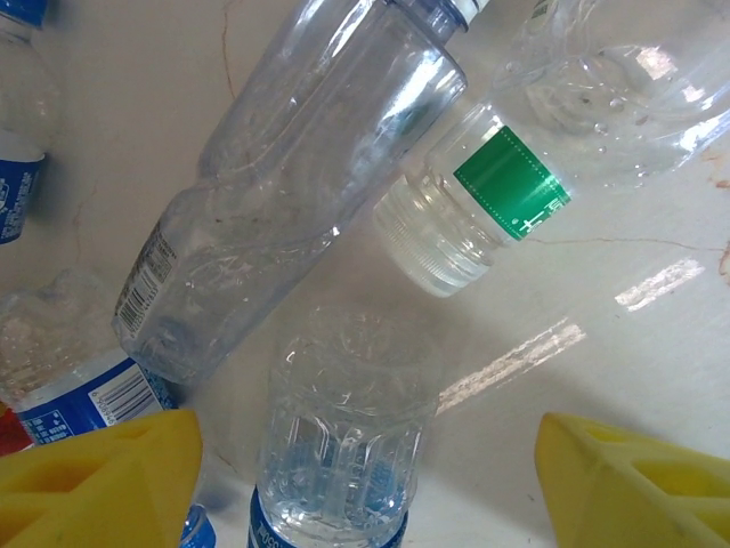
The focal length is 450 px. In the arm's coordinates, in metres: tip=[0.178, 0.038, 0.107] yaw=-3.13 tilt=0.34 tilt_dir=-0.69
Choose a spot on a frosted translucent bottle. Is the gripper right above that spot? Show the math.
Frosted translucent bottle: at (609, 90)
Spot straight below the gripper: (430, 301)
Offset right in the image: about 0.046 m
Offset up in the image: about 0.071 m
Image right, in the arm's axes = (cos(yaw), sin(yaw)) = (cos(-3.13), sin(-3.13)) = (-1.000, -0.012)
Image up, in the arm's axes = (-sin(yaw), cos(yaw)) = (0.012, -1.000)
Move = offset right * image right + offset up * image up = 0.046 * (-1.000, -0.012) + 0.071 * (0.012, -1.000) = (-0.045, -0.072) m
New position = tip + move = (0.178, 0.038) + (-0.045, -0.072) = (0.133, -0.034) m
Distance to move = sqrt((-0.045)^2 + (-0.072)^2) = 0.085 m
Lined up (within 0.02 m)? 0.085 >= 0.02, so no
